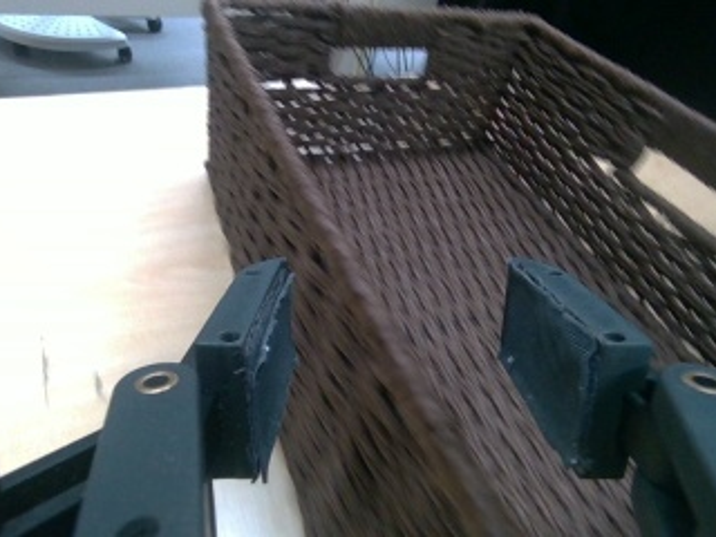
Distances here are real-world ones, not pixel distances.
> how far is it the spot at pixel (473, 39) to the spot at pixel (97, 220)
30.1 centimetres.
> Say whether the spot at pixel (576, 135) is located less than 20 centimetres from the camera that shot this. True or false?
False.
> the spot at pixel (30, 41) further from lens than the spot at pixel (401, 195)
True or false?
True.
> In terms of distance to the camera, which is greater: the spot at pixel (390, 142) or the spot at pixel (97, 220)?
The spot at pixel (390, 142).
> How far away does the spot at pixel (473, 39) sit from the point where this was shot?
37.3 centimetres.
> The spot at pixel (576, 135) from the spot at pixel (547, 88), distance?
4.8 centimetres.
